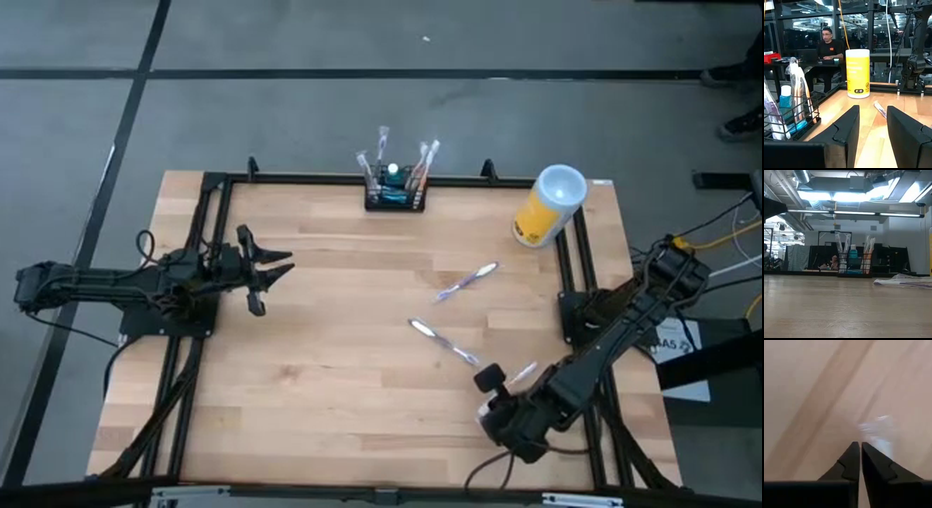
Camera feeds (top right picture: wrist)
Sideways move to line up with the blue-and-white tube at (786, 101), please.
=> My estimate is 195 mm to the left.
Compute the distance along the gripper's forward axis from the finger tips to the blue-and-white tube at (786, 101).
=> 249 mm forward.
